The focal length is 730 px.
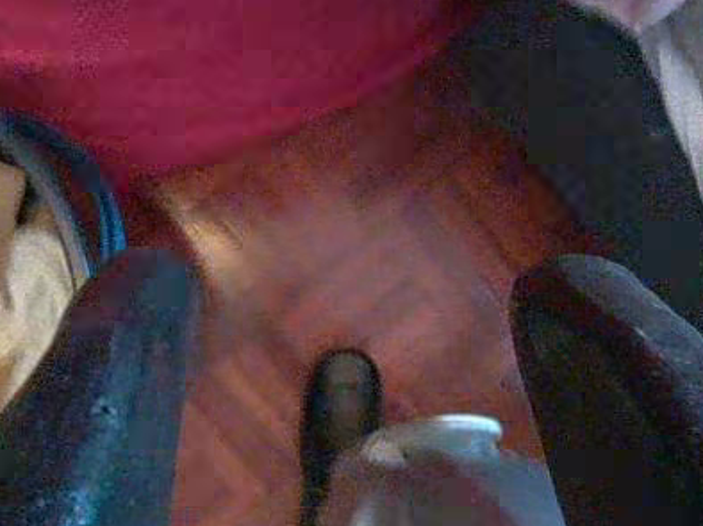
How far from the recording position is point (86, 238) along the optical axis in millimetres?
427

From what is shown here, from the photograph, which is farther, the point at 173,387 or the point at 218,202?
the point at 218,202

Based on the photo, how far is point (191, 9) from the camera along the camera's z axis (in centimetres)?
37.7

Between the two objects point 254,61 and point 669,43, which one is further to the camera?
point 254,61

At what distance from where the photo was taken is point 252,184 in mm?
648

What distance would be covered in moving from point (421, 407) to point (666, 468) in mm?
608

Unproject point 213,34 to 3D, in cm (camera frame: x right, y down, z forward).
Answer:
(-8.1, -13.1, 40.5)

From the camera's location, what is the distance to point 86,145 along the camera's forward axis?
0.465m

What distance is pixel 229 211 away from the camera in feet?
2.110

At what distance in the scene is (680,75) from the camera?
0.397 metres

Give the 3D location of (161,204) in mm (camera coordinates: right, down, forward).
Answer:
(-173, -53, 633)

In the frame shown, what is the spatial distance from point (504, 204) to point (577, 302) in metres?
0.611

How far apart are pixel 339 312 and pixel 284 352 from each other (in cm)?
6.1

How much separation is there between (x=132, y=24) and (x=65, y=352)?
1.115 feet

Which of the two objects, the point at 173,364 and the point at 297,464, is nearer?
the point at 173,364

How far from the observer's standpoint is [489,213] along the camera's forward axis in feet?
2.239

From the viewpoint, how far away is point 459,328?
673mm
